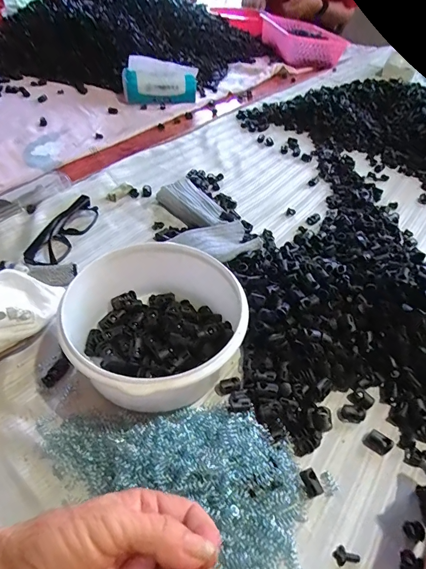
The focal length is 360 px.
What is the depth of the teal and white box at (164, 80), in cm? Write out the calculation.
Opposite edges: (122, 78), (196, 85)
Physical span ≈ 18.3 cm
Span in the image = √((196 - 122)² + (85 - 78)²) = 74 px
Depth = focal length · physical span / span in the image = 360 · 18.3 / 74 = 89.0 cm
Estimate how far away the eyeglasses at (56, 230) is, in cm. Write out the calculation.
Opposite edges: (88, 196), (28, 265)
Physical span ≈ 12.0 cm
Span in the image = √((88 - 28)² + (265 - 196)²) = 91 px
Depth = focal length · physical span / span in the image = 360 · 12.0 / 91 = 47.5 cm
